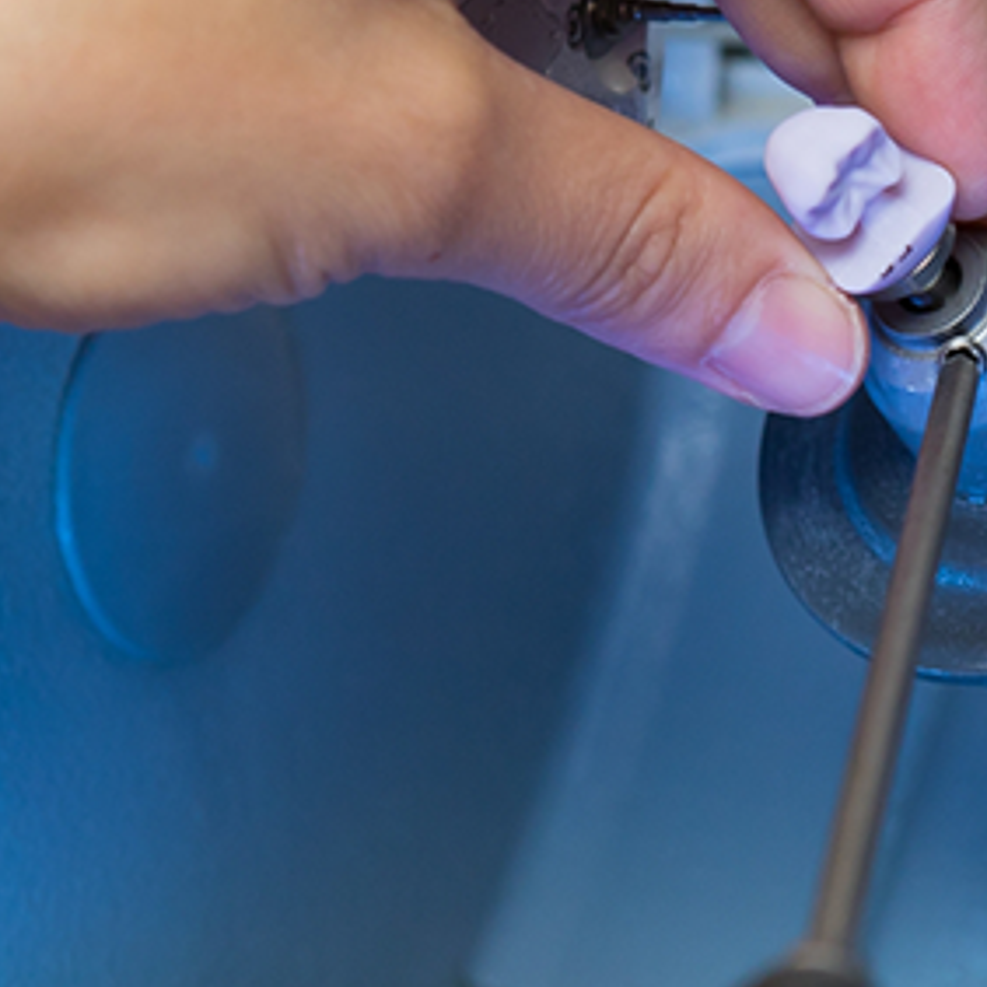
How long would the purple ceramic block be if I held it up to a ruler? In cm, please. 2.3
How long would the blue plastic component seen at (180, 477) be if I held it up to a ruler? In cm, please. 5.1
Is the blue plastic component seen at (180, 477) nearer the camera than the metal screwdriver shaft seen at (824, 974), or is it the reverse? metal screwdriver shaft
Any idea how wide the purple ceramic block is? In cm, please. 1.6
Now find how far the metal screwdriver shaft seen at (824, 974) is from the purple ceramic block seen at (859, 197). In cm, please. 12.3
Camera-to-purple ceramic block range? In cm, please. 40.3
